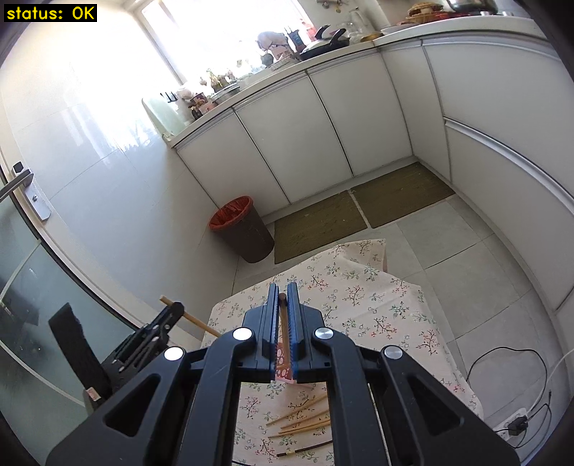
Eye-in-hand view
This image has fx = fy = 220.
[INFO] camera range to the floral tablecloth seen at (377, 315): 42.6 cm
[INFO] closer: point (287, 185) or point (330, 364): Point (330, 364)
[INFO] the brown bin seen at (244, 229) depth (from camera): 107.1 cm
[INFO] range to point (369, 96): 88.5 cm
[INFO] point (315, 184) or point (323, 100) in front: Point (323, 100)
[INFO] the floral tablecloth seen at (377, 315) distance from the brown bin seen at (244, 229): 78.4 cm
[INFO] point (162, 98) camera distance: 103.8 cm
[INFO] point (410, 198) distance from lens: 97.3 cm
